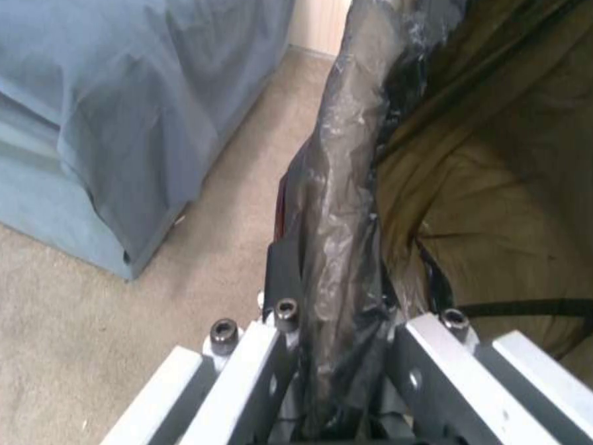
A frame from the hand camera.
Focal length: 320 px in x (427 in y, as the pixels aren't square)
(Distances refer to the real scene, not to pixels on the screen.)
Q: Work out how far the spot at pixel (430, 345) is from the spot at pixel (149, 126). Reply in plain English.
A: About 11.9 inches, straight-line.
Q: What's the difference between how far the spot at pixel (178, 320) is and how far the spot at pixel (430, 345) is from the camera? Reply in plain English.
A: About 13.9 inches further away.
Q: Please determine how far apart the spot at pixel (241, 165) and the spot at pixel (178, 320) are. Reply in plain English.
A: ~10.9 inches
